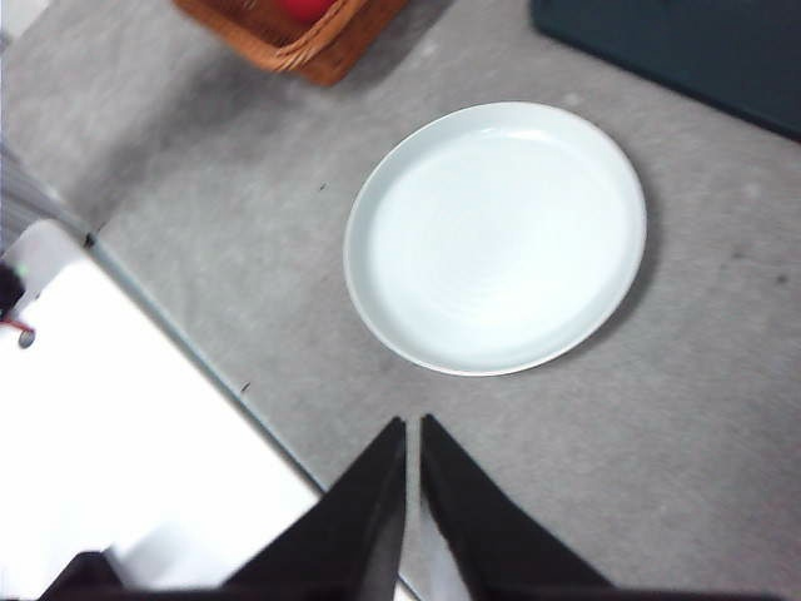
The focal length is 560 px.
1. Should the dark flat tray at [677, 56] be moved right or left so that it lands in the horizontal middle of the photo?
left
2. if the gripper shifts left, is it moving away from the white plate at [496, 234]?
Yep.
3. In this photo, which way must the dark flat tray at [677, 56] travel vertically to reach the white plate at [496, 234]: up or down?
down
